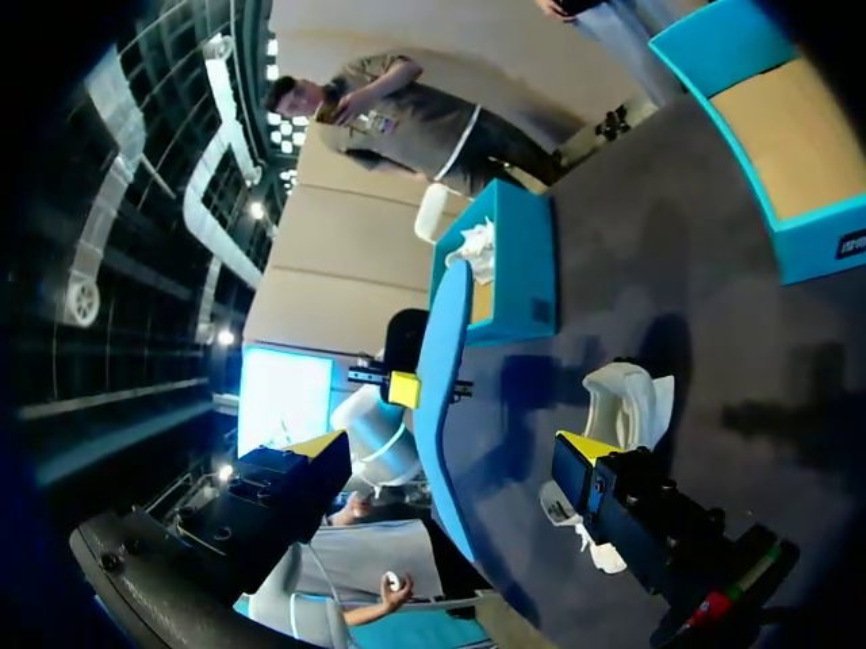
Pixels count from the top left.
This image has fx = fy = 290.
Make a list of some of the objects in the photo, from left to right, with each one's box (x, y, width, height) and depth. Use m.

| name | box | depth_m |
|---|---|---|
| bright display screen | [238, 345, 95, 112] | 1.603 |
| blue box | [430, 180, 126, 165] | 0.492 |
| white crumpled paper | [445, 218, 50, 67] | 0.632 |

